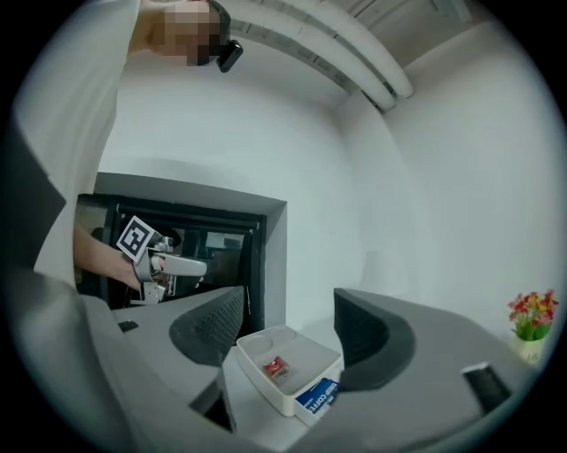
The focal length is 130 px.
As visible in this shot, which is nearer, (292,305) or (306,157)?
(292,305)

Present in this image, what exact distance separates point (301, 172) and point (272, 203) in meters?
0.251

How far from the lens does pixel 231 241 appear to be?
85.8 centimetres

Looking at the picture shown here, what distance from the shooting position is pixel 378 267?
0.454 metres

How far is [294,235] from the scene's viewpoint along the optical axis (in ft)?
2.005

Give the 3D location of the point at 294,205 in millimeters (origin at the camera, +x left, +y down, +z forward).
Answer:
(-47, -90, 644)

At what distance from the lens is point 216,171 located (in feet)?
1.621

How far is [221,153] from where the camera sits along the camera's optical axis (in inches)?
20.47

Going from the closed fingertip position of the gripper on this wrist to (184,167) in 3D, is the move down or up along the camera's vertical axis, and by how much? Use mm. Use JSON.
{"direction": "up", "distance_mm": 276}

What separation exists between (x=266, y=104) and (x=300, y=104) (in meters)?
0.383

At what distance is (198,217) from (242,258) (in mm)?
404

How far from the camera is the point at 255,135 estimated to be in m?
0.624

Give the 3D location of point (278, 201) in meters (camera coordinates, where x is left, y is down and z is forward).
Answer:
(0.030, -0.109, 0.630)

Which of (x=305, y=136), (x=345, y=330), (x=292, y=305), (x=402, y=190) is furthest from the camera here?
(x=305, y=136)

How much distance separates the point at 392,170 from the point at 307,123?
0.700 m

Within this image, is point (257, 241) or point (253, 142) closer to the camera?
point (253, 142)

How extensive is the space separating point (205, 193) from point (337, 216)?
72.0 centimetres

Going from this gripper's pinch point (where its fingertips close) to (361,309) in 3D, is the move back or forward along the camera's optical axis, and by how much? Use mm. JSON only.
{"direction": "back", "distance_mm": 45}

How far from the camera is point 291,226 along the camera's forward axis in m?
0.613

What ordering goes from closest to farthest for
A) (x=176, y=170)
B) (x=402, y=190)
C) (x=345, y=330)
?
1. (x=345, y=330)
2. (x=176, y=170)
3. (x=402, y=190)

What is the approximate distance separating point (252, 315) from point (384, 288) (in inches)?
28.26

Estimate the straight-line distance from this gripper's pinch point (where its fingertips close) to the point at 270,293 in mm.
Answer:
661

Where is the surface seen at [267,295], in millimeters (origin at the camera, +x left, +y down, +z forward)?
(103, 413, 720)

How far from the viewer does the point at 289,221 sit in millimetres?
611

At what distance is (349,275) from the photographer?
0.758m

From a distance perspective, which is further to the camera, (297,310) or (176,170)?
(297,310)

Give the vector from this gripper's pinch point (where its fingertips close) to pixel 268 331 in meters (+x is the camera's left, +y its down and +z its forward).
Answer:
(0.049, 0.319, 0.282)
